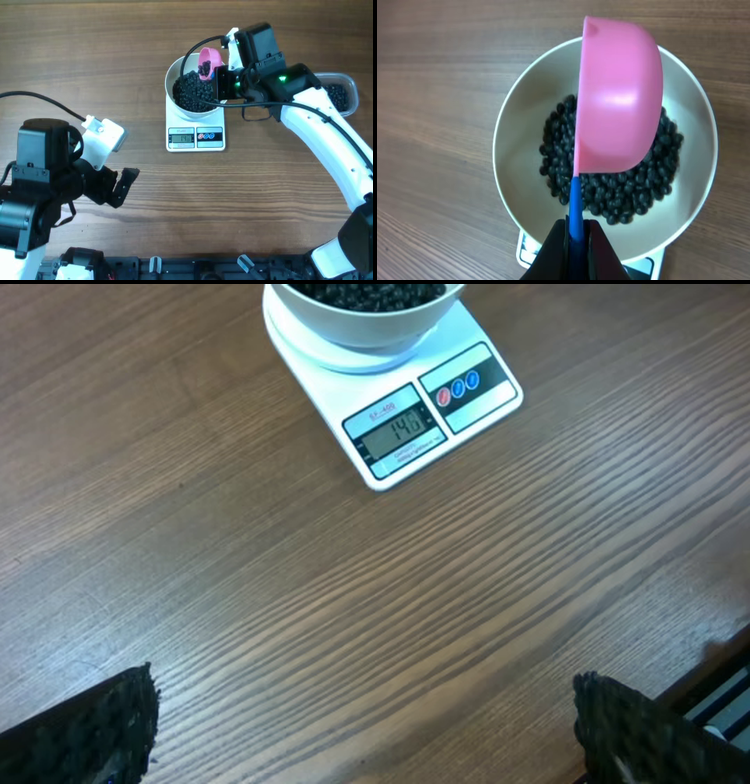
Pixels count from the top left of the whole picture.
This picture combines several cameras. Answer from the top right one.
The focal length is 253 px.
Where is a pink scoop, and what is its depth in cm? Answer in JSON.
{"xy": [619, 101], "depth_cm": 10.0}
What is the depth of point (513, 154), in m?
0.228
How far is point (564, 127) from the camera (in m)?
0.240
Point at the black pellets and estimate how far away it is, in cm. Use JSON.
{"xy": [631, 194], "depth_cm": 22.0}
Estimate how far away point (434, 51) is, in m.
0.408
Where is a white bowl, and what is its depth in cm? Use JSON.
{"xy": [510, 128], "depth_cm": 22.3}
